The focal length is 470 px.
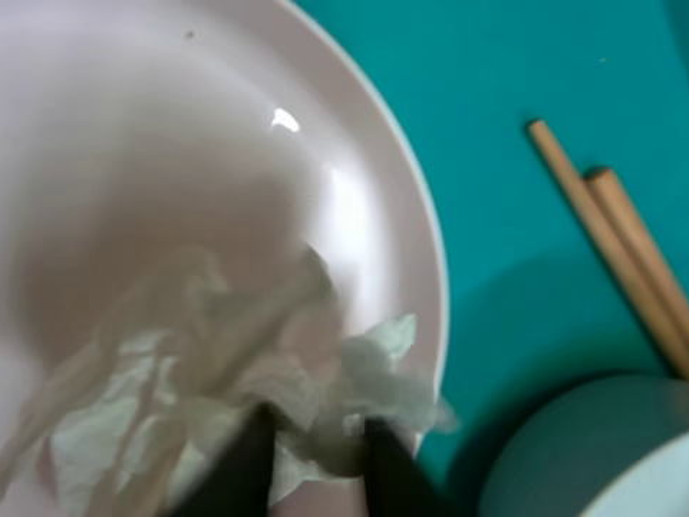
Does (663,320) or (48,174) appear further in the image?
(663,320)

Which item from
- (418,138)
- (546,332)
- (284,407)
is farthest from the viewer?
(546,332)

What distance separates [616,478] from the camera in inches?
4.48

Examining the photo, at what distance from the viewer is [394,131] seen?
112 mm

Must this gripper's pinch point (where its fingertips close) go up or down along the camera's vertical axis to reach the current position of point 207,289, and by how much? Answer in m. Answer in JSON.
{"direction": "up", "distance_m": 0.026}

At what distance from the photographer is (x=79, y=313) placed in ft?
0.410

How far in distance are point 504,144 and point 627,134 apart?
0.136 feet

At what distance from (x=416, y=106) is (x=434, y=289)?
53 mm

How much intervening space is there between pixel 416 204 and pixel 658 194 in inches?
3.65

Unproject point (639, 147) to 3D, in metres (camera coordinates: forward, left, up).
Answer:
(0.152, -0.093, 0.035)

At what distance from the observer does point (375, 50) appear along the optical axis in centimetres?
13.1

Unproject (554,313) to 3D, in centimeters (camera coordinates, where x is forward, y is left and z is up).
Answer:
(15.9, -7.0, -1.8)

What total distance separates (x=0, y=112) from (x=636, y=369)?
8.33 inches

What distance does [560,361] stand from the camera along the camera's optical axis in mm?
163

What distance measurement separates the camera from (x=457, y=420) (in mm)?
160

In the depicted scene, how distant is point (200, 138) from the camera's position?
12.1 cm

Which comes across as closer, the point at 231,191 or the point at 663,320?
the point at 231,191

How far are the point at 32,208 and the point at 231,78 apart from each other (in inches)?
2.44

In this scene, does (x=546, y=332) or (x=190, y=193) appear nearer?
(x=190, y=193)

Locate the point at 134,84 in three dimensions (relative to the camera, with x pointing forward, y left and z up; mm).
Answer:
(114, 53, 44)

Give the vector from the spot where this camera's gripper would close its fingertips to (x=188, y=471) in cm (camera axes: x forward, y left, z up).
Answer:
(1.2, 3.0, -1.6)

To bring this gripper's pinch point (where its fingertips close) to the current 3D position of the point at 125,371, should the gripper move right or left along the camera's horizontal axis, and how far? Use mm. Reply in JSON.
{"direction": "left", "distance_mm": 50}

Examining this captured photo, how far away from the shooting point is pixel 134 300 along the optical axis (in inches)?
4.86

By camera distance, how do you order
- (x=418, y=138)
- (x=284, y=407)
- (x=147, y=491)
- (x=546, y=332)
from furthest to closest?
(x=546, y=332) → (x=418, y=138) → (x=147, y=491) → (x=284, y=407)

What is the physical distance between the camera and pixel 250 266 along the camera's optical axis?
0.425ft

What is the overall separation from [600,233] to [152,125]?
13.7 centimetres

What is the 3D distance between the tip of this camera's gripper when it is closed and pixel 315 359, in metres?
0.030
